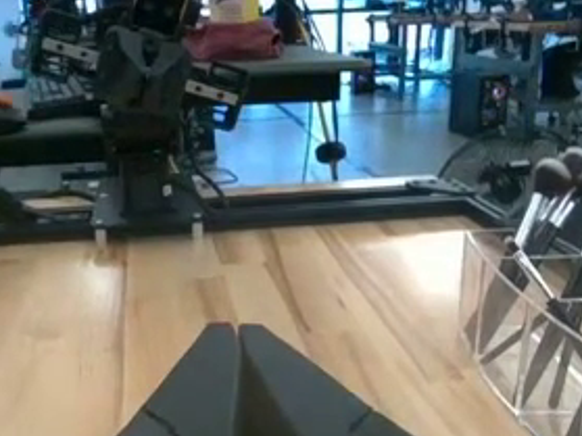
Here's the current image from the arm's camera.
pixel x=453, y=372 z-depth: 489 millimeters
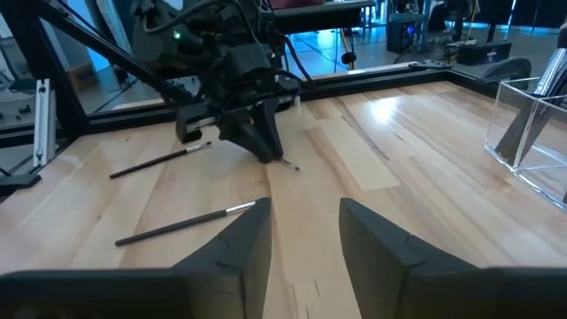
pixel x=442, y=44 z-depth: 3534 millimeters
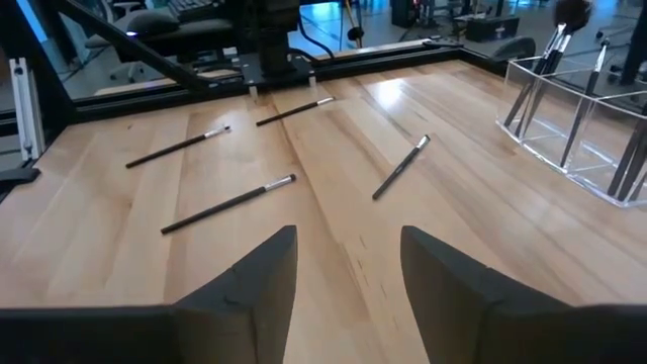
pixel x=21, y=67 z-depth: 461 millimeters
